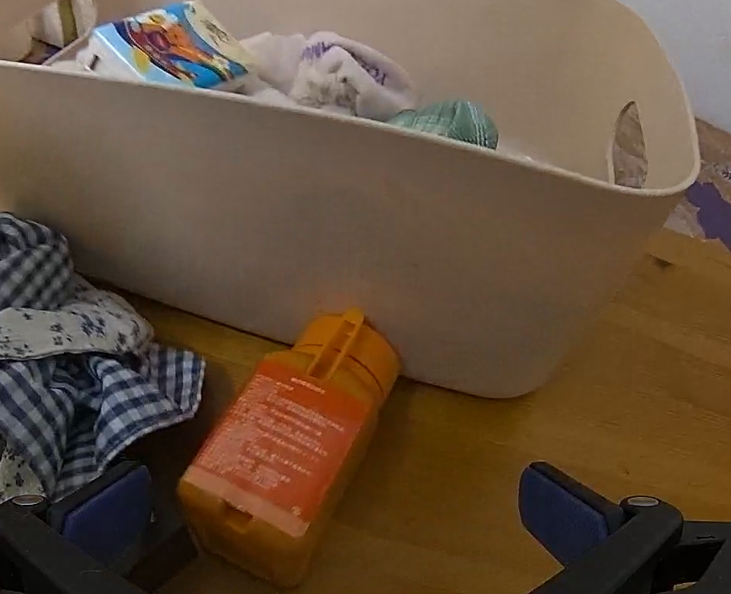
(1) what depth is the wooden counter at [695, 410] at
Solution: It's 0.232 m away.
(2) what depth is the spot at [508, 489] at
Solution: It's 0.201 m away.
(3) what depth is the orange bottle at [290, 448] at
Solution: It's 0.145 m away.
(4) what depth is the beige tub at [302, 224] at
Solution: It's 0.161 m away.
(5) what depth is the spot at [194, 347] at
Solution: It's 0.221 m away.
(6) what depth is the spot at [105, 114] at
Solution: It's 0.145 m away.
